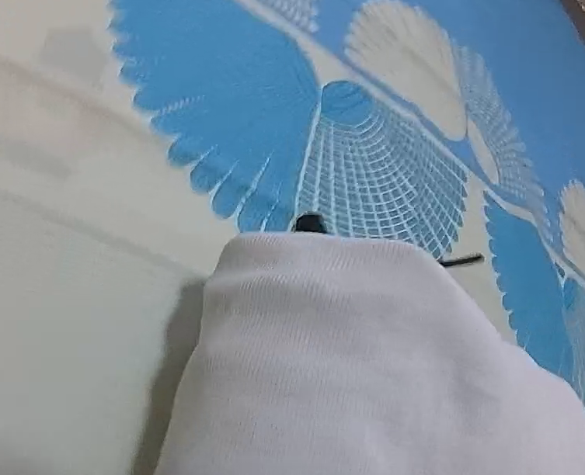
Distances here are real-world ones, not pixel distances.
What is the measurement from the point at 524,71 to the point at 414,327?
1.803 ft

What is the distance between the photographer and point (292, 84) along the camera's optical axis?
30.9 cm

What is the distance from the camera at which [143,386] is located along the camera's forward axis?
18.3 centimetres

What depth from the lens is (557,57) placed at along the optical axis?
778mm

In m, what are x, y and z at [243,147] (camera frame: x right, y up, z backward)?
(-0.022, 0.042, -0.266)

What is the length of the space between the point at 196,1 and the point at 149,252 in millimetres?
151

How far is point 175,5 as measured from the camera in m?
0.273

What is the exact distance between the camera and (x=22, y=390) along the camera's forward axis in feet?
0.512

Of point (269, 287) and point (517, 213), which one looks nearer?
point (269, 287)

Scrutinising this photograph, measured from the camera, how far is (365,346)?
16.9 cm

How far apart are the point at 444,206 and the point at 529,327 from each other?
0.115 meters

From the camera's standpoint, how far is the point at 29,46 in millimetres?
207

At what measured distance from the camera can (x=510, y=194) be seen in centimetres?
45.5

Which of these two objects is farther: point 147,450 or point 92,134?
point 92,134

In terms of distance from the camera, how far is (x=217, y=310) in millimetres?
174

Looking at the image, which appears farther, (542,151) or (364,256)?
(542,151)

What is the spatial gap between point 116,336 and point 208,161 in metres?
0.094

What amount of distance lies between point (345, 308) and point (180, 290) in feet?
0.221

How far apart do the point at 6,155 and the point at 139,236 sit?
5.7cm

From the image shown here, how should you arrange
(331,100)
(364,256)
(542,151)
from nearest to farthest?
(364,256)
(331,100)
(542,151)

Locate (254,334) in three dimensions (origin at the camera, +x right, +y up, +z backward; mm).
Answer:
(-11, -28, -166)

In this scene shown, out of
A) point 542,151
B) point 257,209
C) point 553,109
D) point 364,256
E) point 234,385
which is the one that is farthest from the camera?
point 553,109

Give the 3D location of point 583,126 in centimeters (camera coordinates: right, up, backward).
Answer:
(40.4, 17.3, -73.5)
